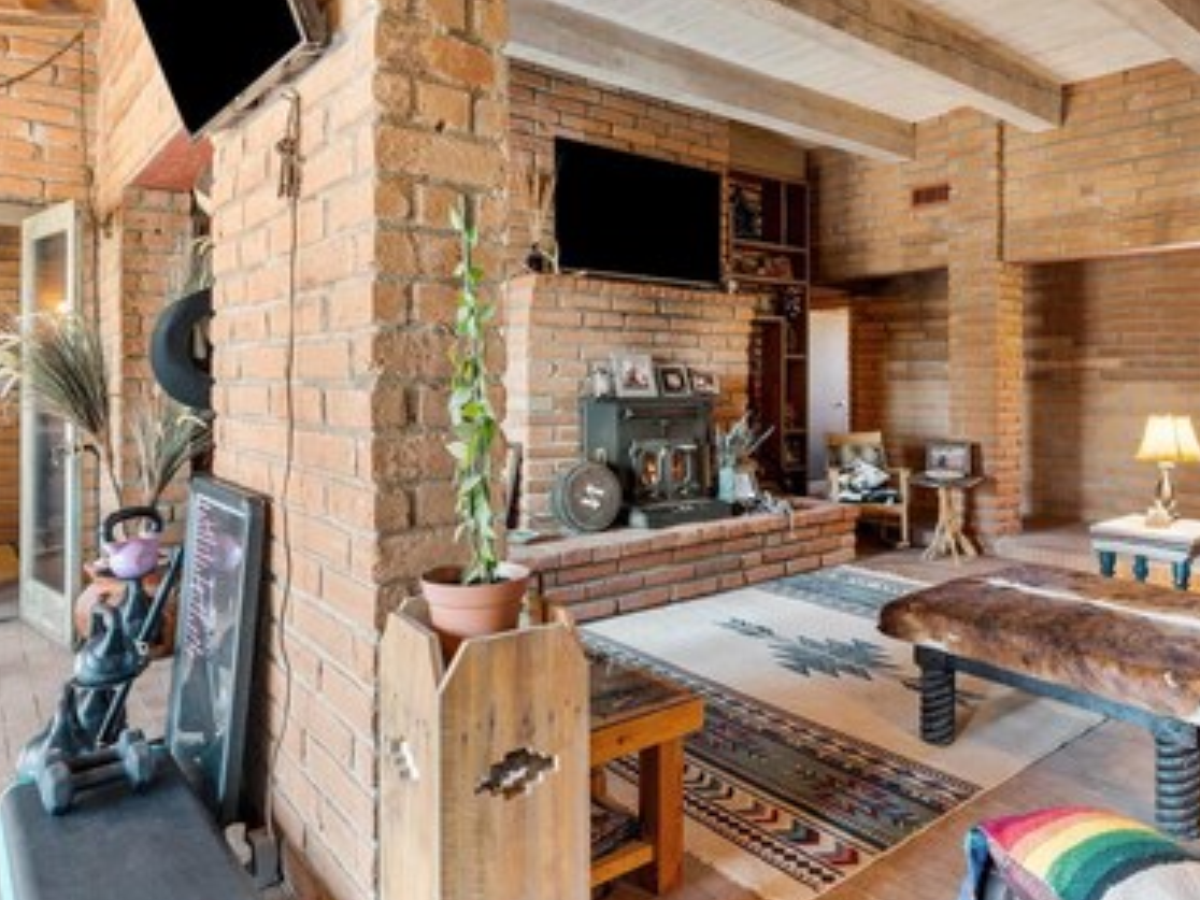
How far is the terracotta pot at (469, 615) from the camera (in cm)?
145.8
